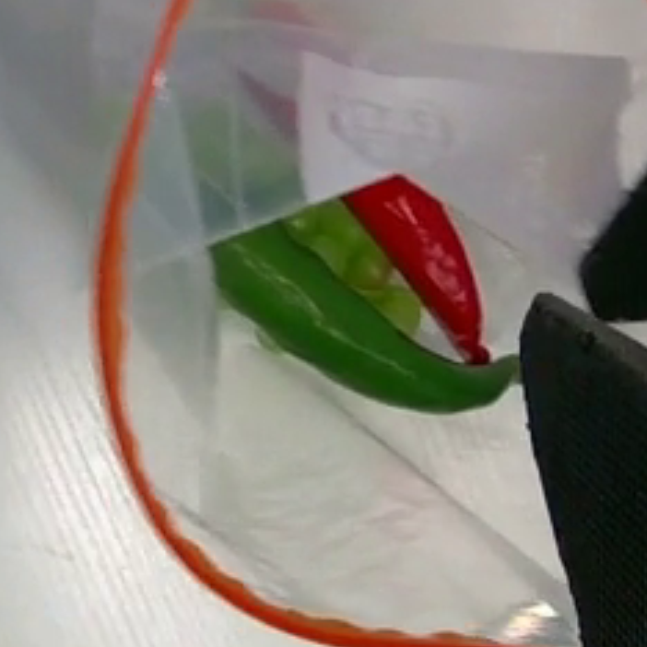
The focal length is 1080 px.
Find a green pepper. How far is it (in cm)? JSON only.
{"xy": [275, 283], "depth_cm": 36.5}
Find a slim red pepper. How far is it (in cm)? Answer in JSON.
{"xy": [405, 219], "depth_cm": 38.5}
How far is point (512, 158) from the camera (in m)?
0.210
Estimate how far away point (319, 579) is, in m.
0.425
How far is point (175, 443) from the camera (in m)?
0.415
